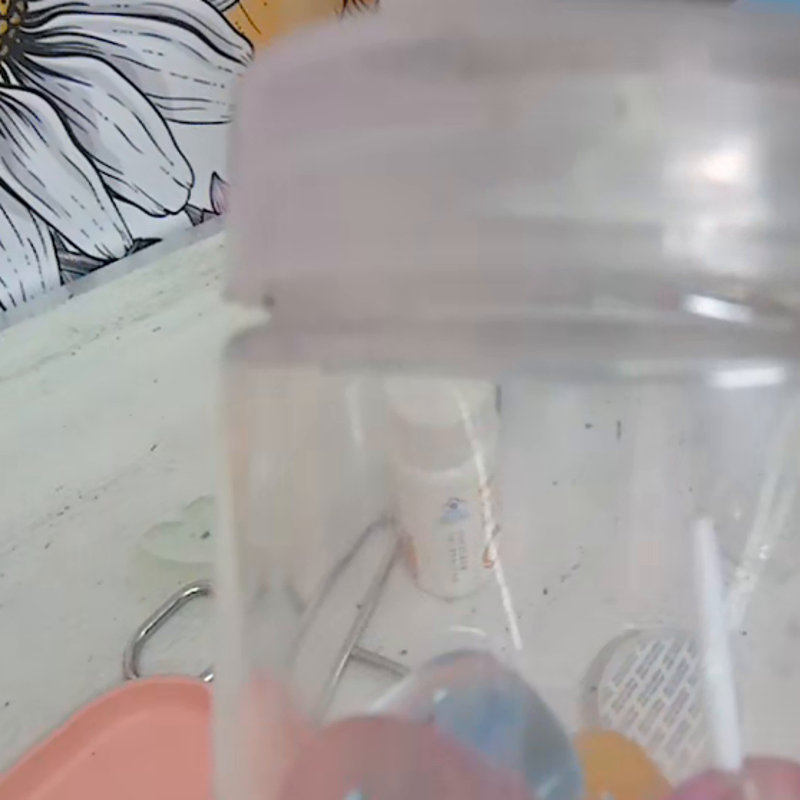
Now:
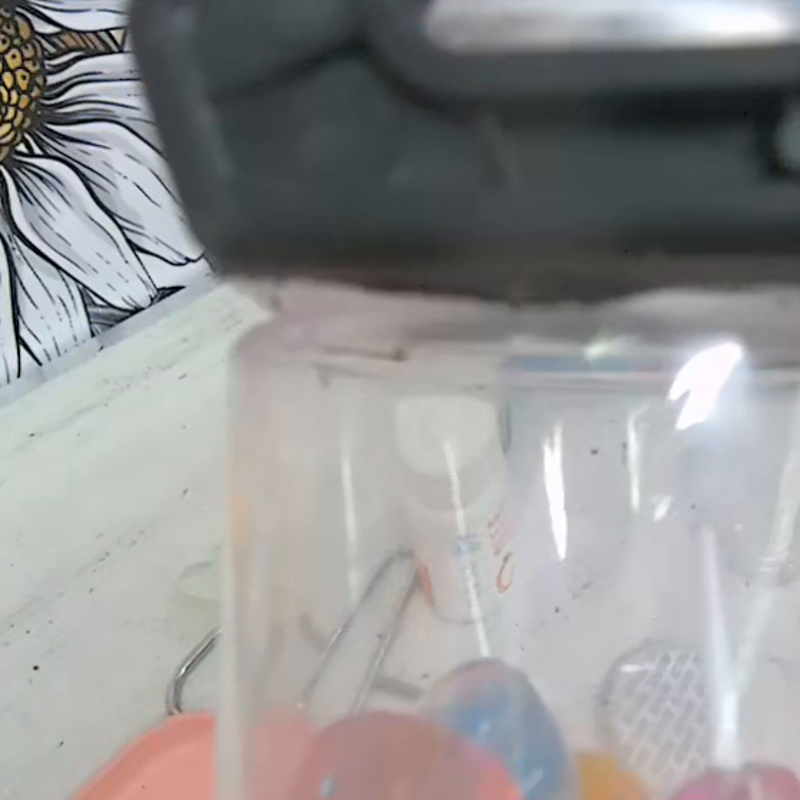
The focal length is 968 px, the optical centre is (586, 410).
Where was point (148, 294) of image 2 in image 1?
[123, 244]
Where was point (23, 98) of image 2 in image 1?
[2, 23]
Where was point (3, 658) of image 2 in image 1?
out of view
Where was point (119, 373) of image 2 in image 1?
[88, 322]
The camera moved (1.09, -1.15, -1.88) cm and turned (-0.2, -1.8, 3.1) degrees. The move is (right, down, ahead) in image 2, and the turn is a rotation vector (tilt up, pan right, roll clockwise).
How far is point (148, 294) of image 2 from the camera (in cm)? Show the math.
Same point in image 1: (123, 244)
Lens distortion: small, but non-square pixels can throw off triangulation
Depth by eye ≈ 57.4 cm
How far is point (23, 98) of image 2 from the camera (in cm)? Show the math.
Same point in image 1: (2, 23)
Lens distortion: small, but non-square pixels can throw off triangulation
Depth by eye ≈ 47.9 cm
